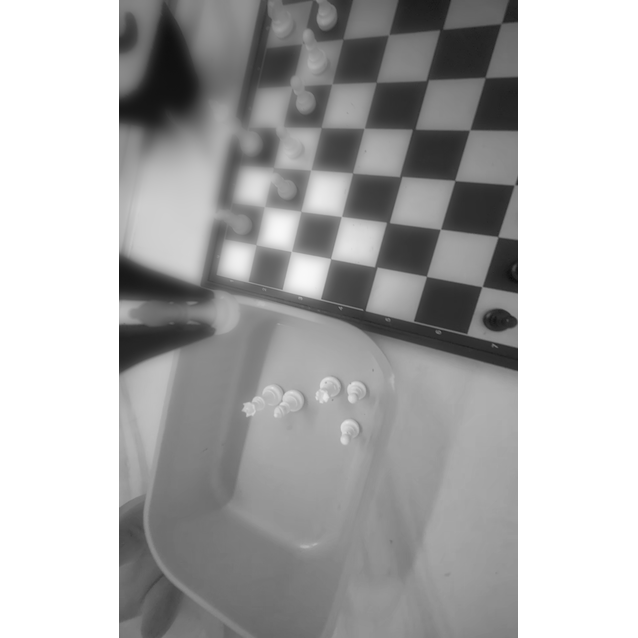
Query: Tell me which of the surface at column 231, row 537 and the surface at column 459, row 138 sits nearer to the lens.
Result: The surface at column 459, row 138
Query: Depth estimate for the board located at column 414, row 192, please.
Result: 17.0 cm
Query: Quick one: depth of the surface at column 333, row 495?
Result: 20.8 cm
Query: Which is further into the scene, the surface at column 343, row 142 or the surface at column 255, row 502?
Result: The surface at column 255, row 502
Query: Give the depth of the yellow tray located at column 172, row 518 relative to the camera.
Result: 20.8 cm
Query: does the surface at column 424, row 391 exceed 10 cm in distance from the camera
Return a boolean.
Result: True
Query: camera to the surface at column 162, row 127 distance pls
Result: 26.9 cm
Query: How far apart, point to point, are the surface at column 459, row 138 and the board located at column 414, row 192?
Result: 4.5 cm
